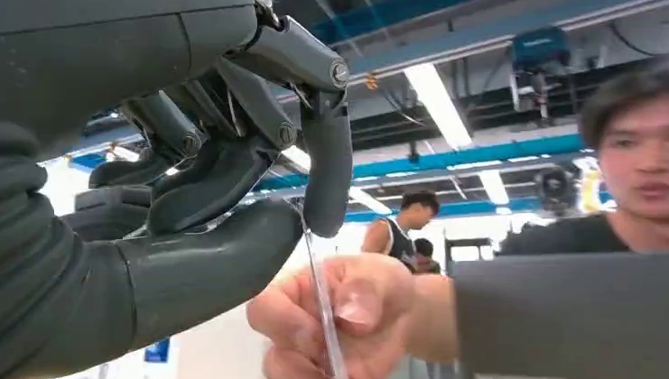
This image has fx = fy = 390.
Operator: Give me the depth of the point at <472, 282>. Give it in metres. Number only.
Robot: 0.323
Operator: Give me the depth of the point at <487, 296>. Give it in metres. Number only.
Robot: 0.317
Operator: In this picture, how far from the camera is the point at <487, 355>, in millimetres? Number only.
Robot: 307
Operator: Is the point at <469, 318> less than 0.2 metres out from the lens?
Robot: No.
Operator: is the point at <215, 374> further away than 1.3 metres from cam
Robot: No.
